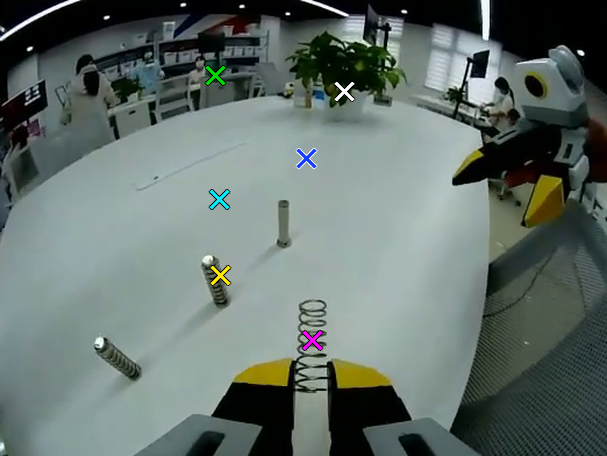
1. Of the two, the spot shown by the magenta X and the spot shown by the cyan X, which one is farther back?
the spot shown by the cyan X
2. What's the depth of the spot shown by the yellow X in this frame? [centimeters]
roughly 20.3cm
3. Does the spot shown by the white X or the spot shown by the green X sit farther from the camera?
the spot shown by the green X
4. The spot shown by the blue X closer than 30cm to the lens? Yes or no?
no
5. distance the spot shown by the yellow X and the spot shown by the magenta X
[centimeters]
roughly 9.8cm
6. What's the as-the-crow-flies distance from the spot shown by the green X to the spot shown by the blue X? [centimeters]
roughly 392.2cm
